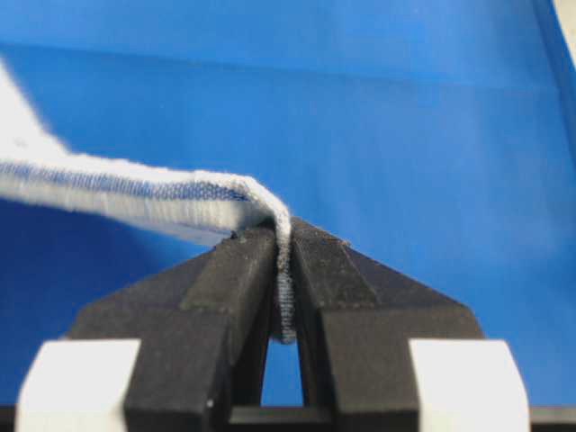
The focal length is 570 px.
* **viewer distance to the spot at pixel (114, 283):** 11 in.
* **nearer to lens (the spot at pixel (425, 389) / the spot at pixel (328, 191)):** The spot at pixel (425, 389).
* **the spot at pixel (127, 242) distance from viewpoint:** 12 in.
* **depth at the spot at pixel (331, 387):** 3 in.
